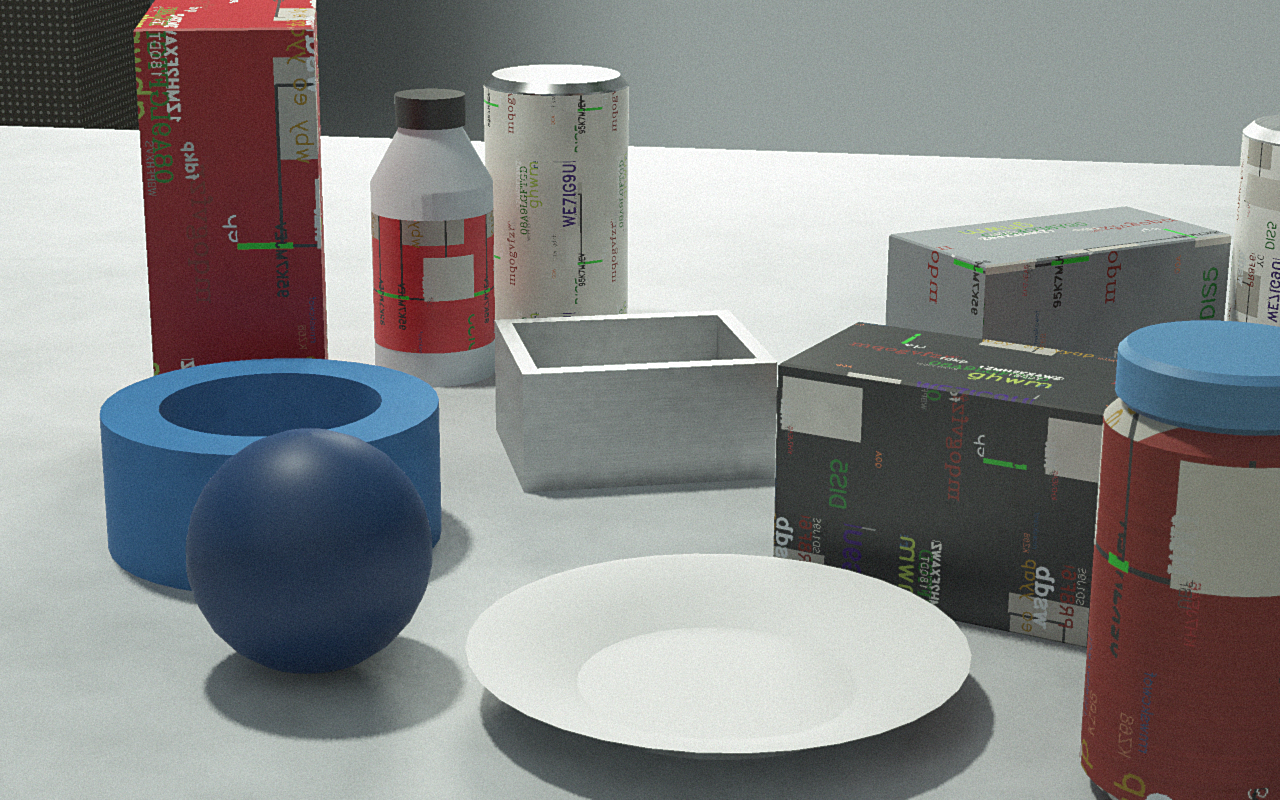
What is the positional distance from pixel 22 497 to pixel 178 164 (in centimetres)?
13.5

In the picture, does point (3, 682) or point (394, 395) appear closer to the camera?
point (3, 682)

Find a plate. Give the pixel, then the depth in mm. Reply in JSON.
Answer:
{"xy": [718, 654], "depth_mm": 662}

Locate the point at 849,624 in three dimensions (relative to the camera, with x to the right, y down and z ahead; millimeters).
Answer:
(64, 68, 671)

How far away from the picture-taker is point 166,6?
0.859m

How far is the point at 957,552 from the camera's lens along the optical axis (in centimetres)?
69.2

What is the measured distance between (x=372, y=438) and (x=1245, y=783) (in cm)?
30.4

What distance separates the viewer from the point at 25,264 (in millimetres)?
1164

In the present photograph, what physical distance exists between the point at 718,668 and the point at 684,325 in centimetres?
25.9

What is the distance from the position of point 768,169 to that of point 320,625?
86.0 cm

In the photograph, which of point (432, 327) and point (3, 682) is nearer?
point (3, 682)

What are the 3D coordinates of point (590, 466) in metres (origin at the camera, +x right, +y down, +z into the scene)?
(-0.018, 0.025, 0.818)

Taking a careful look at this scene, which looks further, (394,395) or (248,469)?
(394,395)

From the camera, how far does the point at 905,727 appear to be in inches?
24.55

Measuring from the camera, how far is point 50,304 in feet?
3.550

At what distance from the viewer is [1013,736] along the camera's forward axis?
61.8cm

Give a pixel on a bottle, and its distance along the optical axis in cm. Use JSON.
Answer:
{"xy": [433, 245], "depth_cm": 93.0}

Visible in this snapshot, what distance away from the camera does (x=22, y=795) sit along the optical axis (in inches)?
22.83

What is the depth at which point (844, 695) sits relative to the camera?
63.4 cm
